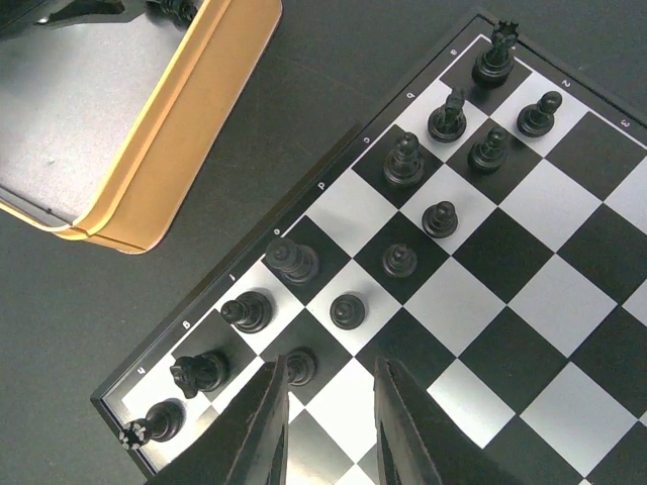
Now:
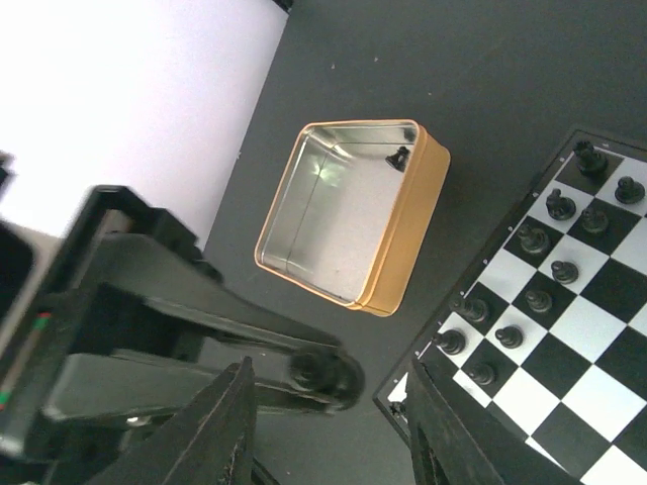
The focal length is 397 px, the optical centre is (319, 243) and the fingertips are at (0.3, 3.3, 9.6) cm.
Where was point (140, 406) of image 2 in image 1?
out of view
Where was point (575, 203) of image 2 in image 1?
[466, 120]
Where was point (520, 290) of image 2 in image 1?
[369, 238]
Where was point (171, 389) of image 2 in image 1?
out of view
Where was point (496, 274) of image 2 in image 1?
[337, 208]
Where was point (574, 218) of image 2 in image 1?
[459, 142]
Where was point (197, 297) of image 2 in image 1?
out of view
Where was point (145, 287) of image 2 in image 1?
out of view
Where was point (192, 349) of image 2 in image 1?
out of view
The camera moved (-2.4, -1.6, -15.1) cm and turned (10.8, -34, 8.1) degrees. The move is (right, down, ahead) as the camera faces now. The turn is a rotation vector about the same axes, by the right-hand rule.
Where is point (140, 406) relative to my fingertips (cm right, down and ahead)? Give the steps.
In image 1: out of view, so can't triangulate
Depth ≈ 11.2 cm
Right of the camera = (x - centre x) · depth / focal length = (140 - 319) · 11.2 / 397 = -5.0 cm
Down from the camera = (y - centre y) · depth / focal length = (406 - 243) · 11.2 / 397 = 4.6 cm
From the fingertips = (right, down, depth) - fingertips = (-5.0, 4.6, 11.2) - (0.3, 3.3, 9.6) = (-5.3, 1.3, 1.6) cm
If I closed now, would that point be between the fingertips? no
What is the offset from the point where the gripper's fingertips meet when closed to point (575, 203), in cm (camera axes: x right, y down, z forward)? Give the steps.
In image 1: (466, 120)
Lens distortion: small
Without the rotation = (466, 120) rotated by (-10.8, 34, -8.1) degrees = (814, 106)
Disparity in x = 814 - 575 = 239 px
Pixels from centre = 814 - 319 = 495 px
Depth = (focal length · move right - pixels from centre · move ahead) / disparity = (397 · (-2.4) - 495 · (-15.1)) / 239 = (-952.8 - (-7474.5)) / 239 = 6521.7 / 239 = 27.3 cm
Right of the camera ≈ 17.9 cm
Down from the camera ≈ -2.8 cm
From the fingertips = (right, down, depth) - fingertips = (17.9, -2.8, 27.3) - (0.3, 3.3, 9.6) = (17.6, -6.1, 17.7) cm
If I closed now, would that point be between the fingertips? no
